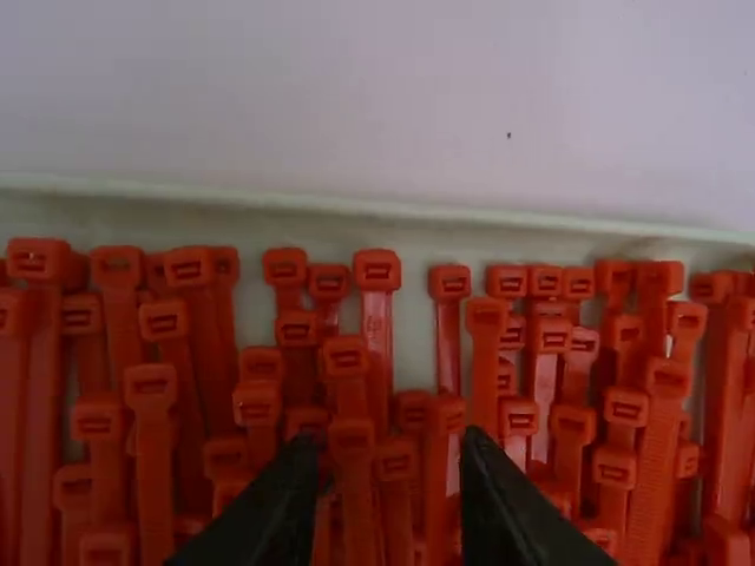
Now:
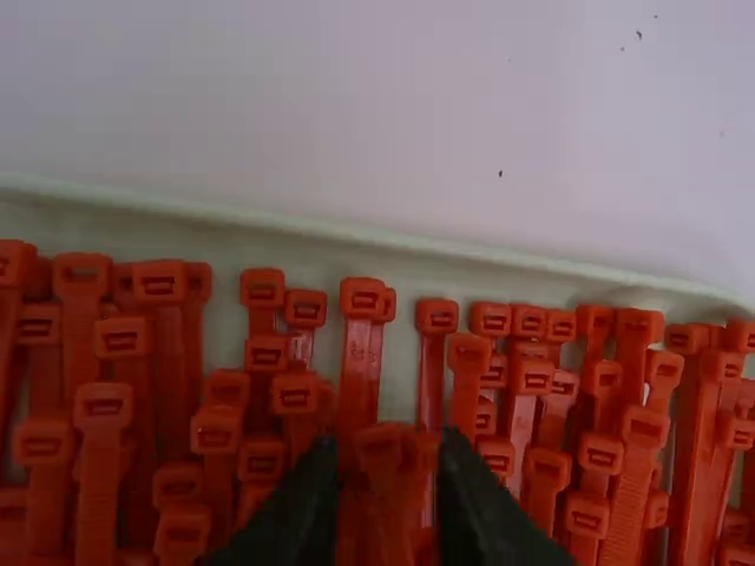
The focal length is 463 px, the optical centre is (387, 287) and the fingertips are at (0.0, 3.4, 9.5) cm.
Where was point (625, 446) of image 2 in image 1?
[650, 398]
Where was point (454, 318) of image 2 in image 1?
[467, 283]
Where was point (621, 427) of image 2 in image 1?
[644, 380]
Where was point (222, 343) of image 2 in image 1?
[254, 320]
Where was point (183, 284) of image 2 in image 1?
[209, 268]
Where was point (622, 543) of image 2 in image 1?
[651, 493]
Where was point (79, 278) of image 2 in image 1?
[114, 269]
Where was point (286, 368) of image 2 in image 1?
[316, 340]
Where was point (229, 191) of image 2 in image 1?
[245, 176]
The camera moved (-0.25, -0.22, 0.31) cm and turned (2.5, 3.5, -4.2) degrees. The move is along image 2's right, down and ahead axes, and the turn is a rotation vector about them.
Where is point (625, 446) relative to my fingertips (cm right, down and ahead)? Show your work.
Match in image 1: (650, 398)
Lens distortion: small
Without the rotation = (650, 398) rotated by (-2.5, -3.5, 4.2) degrees = (607, 433)
Disparity in x = 607 - 625 = -18 px
Pixels from centre = 607 - 387 = 220 px
Depth = (focal length * move right - pixels from centre * move ahead) / disparity = (463 * (-0.25) - 220 * 0.31) / (-18) = (-115.75 - 68.2) / (-18) = -183.95 / (-18) = 10.2 cm
Right of the camera = (x - centre x) * depth / focal length = (625 - 387) * 10.2 / 463 = 5.2 cm
Down from the camera = (y - centre y) * depth / focal length = (446 - 287) * 10.2 / 463 = 3.5 cm
Offset = (right, down, depth) - fingertips = (5.2, 3.5, 10.2) - (0.0, 3.4, 9.5) = (5.2, 0.1, 0.7) cm
Would the fingertips close on that exact spot? no
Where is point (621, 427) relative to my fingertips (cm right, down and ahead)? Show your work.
Match in image 1: (644, 380)
Lens distortion: small
Without the rotation = (644, 380) rotated by (-2.5, -3.5, 4.2) degrees = (603, 415)
Disparity in x = 603 - 621 = -18 px
Pixels from centre = 603 - 387 = 216 px
Depth = (focal length * move right - pixels from centre * move ahead) / disparity = (463 * (-0.25) - 216 * 0.31) / (-18) = (-115.75 - 66.96) / (-18) = -182.71 / (-18) = 10.2 cm
Right of the camera = (x - centre x) * depth / focal length = (621 - 387) * 10.2 / 463 = 5.2 cm
Down from the camera = (y - centre y) * depth / focal length = (427 - 287) * 10.2 / 463 = 3.1 cm
Offset = (right, down, depth) - fingertips = (5.2, 3.1, 10.2) - (0.0, 3.4, 9.5) = (5.2, -0.3, 0.7) cm
Would the fingertips close on that exact spot? no
